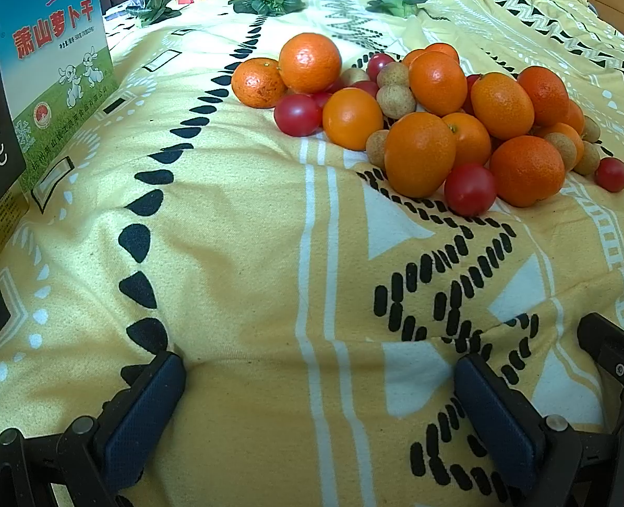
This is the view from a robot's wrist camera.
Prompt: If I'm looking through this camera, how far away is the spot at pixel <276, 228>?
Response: 4.8 inches from the camera.

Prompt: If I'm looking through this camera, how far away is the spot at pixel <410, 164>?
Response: 5.4 inches from the camera.

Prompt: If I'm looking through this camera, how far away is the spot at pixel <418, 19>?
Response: 16.7 inches from the camera.

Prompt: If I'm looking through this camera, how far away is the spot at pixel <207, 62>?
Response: 9.9 inches from the camera.

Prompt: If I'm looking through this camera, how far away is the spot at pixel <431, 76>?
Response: 5.8 inches from the camera.

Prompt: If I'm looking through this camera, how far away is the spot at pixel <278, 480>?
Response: 2.7 inches from the camera.

